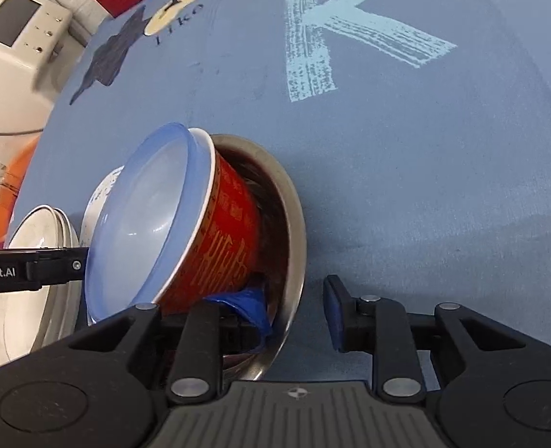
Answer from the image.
Taking depth into account, the spot at pixel (347, 97) and the spot at pixel (349, 100) are 0.3 centimeters apart.
Taking depth into account, the spot at pixel (503, 39) and the spot at pixel (305, 377) are 22.2 centimeters apart.
Taking depth into account, the spot at pixel (164, 272) and the spot at pixel (73, 201) are 30.8 centimeters apart.
Of the pair the spot at pixel (347, 97) and the spot at pixel (73, 201), the one farther out is the spot at pixel (73, 201).
From the lens, the spot at pixel (503, 39) is about 16.6 centimeters away.
